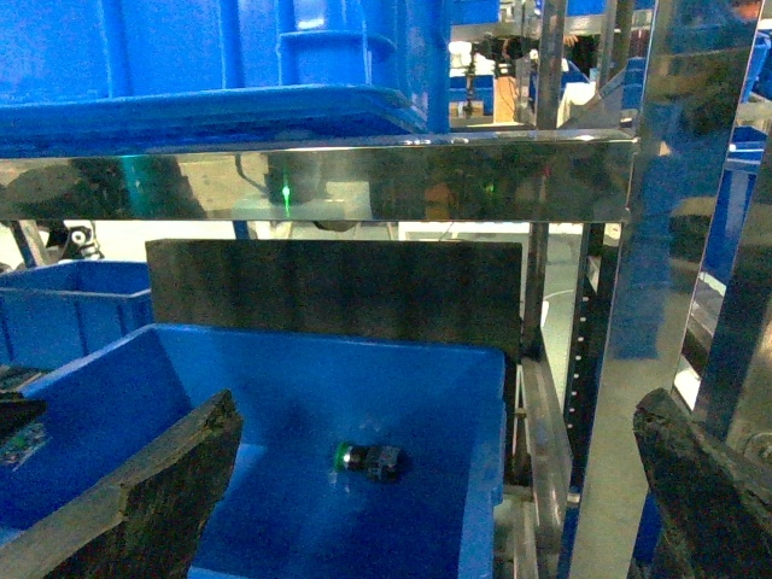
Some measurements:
<question>so is the container at (x=103, y=77) left of the tool tip or what
[A] Yes
[B] No</question>
<answer>[A] Yes</answer>
<question>Self-check: in my camera frame, up or down to aim at the container at (x=103, y=77)?
[A] down
[B] up</question>
<answer>[B] up</answer>
<question>Depth of the container at (x=103, y=77) from the viewer?
[A] 48.8 cm
[B] 6.2 cm
[C] 24.6 cm
[D] 12.4 cm</question>
<answer>[C] 24.6 cm</answer>
